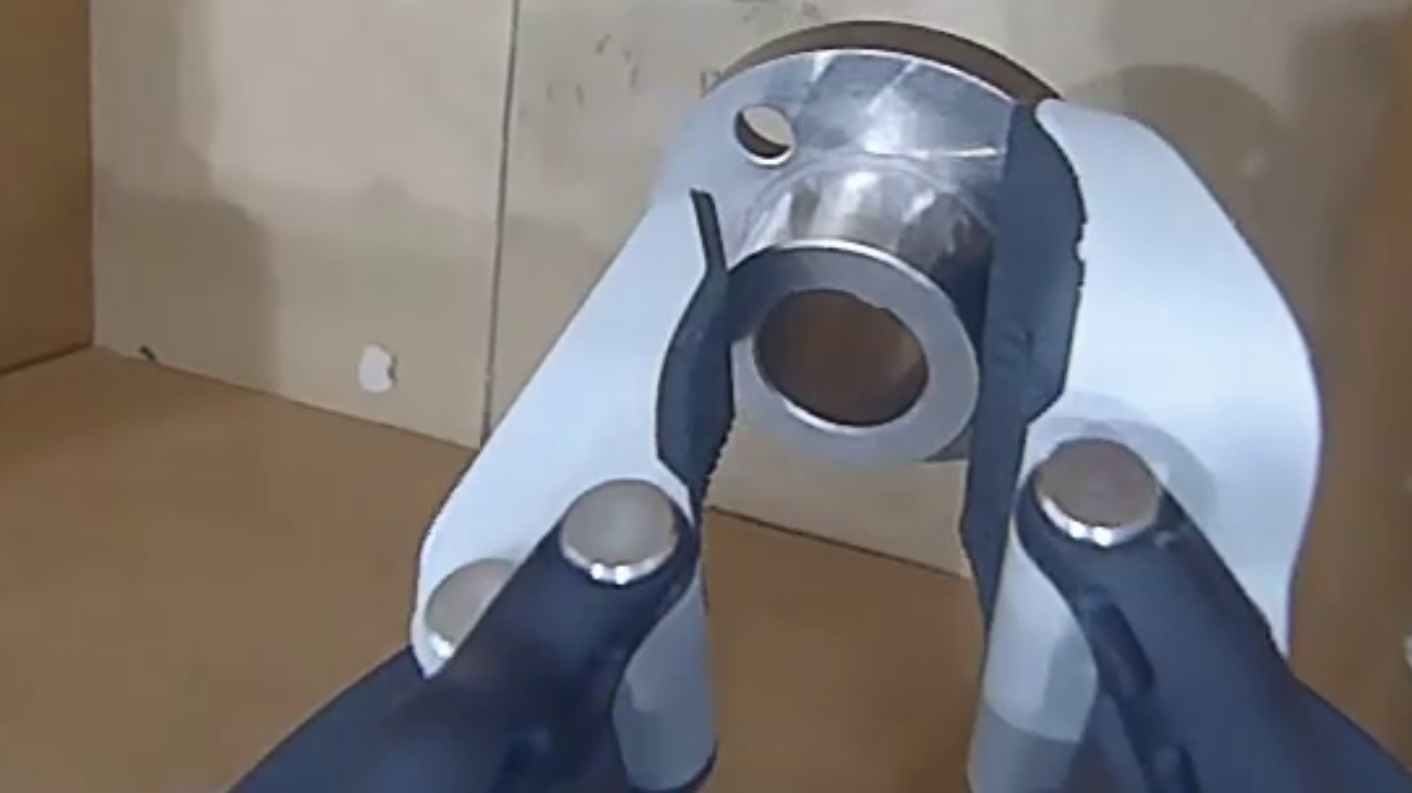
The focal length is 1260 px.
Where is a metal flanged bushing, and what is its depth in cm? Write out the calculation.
Position in the image: (854, 155)
Endpoints: (791, 443), (887, 23)
Size in the image = sqrt((887 - 791)^2 + (443 - 23)^2) = 431 px
Real size: about 4.9 cm
Depth = focal length * real size / size in the image = 1260 * 4.9 / 431 = 14.3 cm
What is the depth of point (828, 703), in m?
0.230
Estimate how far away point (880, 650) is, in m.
0.247
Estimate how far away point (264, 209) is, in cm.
29.8
